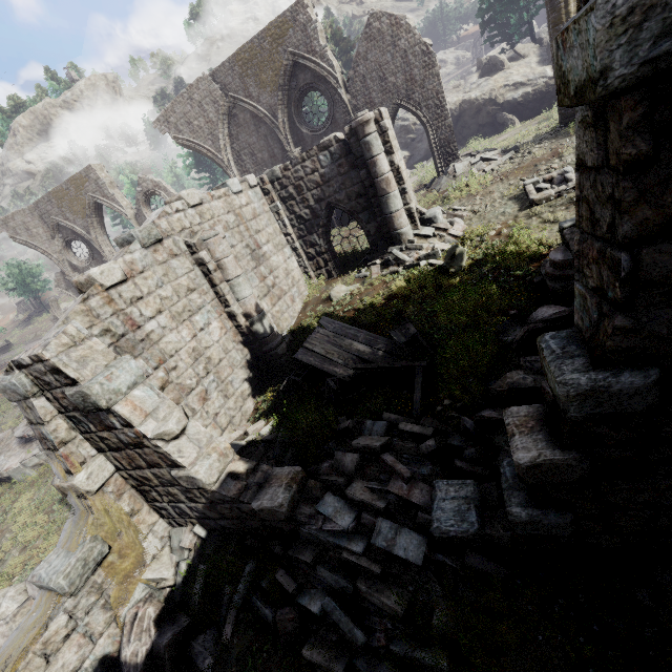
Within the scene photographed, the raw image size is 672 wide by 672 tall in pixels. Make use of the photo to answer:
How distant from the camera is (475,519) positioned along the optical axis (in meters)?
4.46

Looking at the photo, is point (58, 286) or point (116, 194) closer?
point (116, 194)

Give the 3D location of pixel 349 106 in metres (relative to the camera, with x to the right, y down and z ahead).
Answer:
(0.63, -11.10, 16.25)

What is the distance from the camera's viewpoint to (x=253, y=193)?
12.2 m

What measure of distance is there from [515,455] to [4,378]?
742 centimetres

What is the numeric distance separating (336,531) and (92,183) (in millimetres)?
25904

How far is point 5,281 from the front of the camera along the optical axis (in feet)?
164

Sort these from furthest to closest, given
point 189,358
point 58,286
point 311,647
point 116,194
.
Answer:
1. point 58,286
2. point 116,194
3. point 189,358
4. point 311,647

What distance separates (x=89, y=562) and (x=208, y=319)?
18.0 ft

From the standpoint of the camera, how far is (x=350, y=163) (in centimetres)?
1159

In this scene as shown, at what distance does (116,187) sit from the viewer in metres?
22.1

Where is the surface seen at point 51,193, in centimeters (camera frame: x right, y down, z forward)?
(-1898, -951, 2245)

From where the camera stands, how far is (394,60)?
1480 centimetres

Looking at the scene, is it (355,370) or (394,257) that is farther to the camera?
(394,257)

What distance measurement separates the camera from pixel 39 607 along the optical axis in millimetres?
5297

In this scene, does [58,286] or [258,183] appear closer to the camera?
[258,183]

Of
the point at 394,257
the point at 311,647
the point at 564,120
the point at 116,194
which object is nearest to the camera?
the point at 311,647

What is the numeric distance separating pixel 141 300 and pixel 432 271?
8.05 metres

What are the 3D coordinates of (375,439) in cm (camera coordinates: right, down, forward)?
(74, 194, 629)

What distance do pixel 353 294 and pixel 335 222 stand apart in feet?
29.8

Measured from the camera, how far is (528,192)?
10898 mm

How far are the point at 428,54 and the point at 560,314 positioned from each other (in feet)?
46.0

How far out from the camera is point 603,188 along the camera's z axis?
7.58 ft
